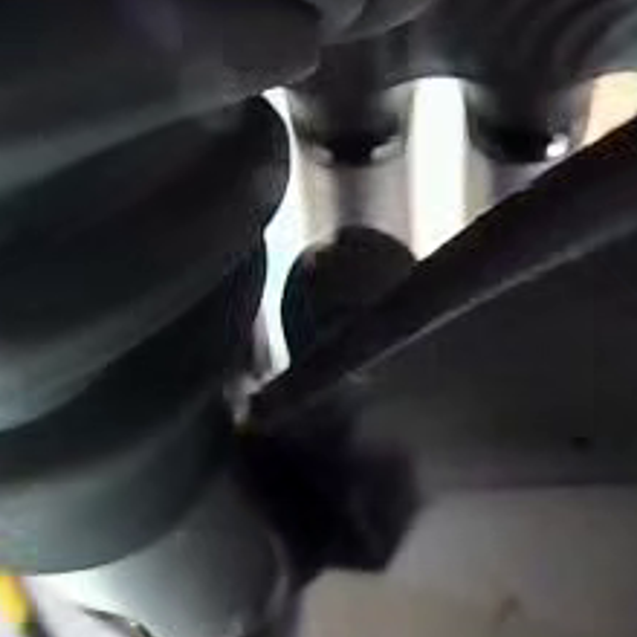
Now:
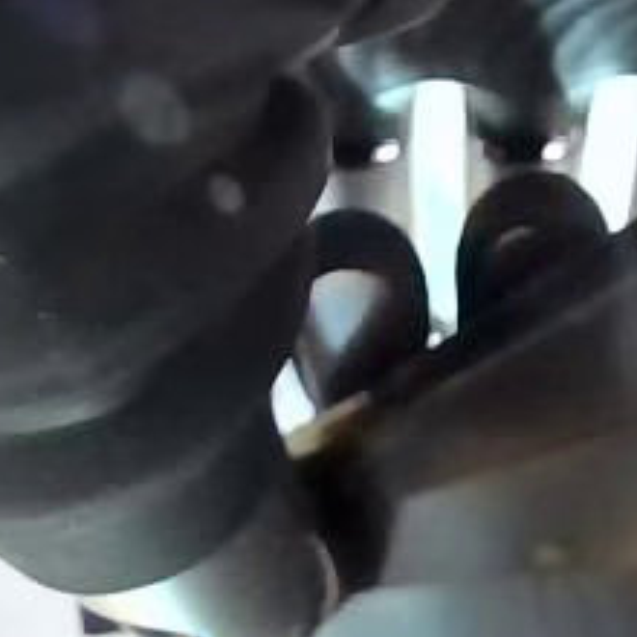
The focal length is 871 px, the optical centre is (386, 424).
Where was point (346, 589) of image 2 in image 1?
on the gripper
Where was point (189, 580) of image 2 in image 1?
on the gripper
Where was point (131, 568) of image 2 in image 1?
on the gripper
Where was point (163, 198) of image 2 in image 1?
on the gripper
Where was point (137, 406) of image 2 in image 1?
on the gripper
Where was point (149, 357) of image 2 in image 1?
on the gripper
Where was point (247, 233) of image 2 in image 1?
on the gripper
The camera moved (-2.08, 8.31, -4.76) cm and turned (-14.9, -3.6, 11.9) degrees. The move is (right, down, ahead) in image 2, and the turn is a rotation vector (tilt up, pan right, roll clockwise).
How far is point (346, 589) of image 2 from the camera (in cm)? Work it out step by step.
In image 1: it moves with the camera, so can't triangulate
Estimated depth ≈ 9.4 cm
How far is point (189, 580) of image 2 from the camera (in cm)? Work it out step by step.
In image 1: it moves with the camera, so can't triangulate
Estimated depth ≈ 7.9 cm
